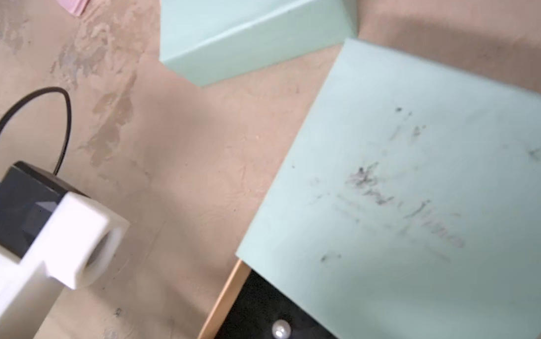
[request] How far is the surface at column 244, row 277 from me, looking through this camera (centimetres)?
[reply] about 15.4 cm
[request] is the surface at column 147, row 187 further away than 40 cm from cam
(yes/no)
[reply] no
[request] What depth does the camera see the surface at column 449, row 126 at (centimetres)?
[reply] about 11.8 cm
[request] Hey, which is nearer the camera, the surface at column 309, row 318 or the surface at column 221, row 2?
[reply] the surface at column 309, row 318
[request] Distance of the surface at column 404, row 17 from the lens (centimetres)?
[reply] about 16.5 cm
